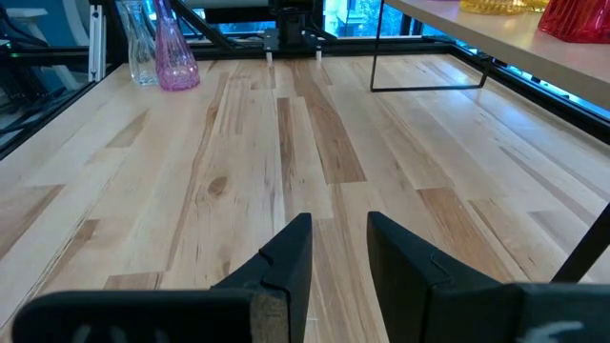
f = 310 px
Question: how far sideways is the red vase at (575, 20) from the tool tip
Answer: right: 0.172 metres

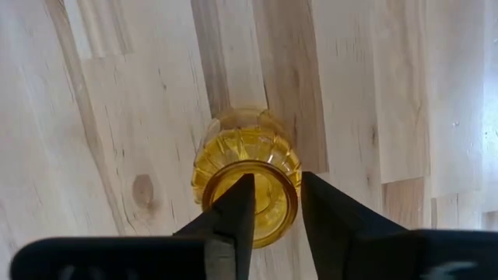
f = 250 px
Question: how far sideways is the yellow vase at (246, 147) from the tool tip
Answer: left: 0.014 metres

